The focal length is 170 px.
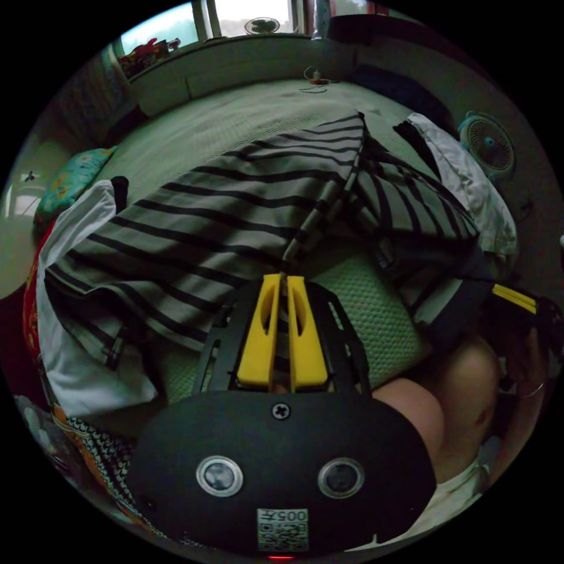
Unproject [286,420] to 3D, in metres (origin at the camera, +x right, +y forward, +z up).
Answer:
(0.000, 0.043, -0.043)

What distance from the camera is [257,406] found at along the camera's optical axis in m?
0.047

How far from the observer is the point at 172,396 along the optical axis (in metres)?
0.142

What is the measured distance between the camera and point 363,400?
1.86 inches

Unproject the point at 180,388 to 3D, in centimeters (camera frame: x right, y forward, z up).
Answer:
(-12.0, 14.4, -11.4)

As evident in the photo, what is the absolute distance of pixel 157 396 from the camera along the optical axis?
139mm

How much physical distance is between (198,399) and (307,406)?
39 millimetres

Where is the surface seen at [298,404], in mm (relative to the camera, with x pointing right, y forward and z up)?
(4, 47, -40)

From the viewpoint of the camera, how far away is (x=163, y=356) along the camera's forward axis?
15.3 centimetres

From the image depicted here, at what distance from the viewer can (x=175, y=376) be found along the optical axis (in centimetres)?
14.8

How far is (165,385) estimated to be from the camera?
5.74 inches

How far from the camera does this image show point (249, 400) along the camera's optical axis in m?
0.048

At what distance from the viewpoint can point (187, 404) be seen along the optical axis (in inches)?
1.75
